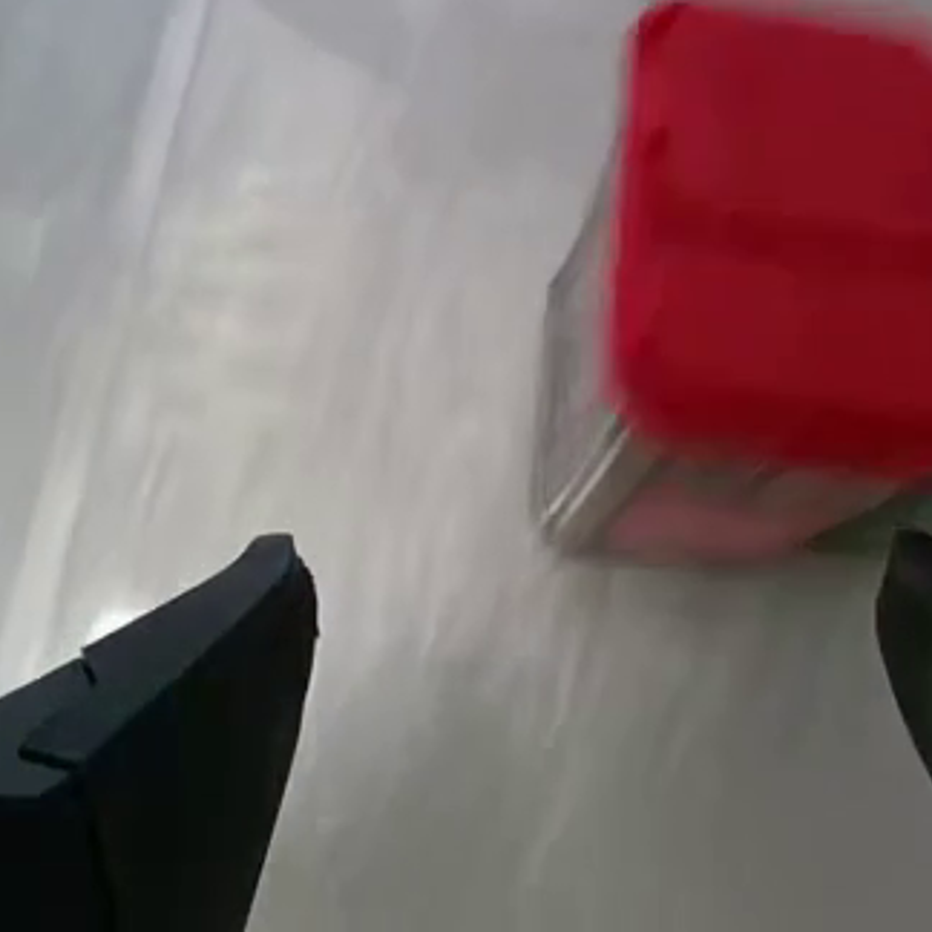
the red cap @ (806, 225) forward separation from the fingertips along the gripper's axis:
15 mm
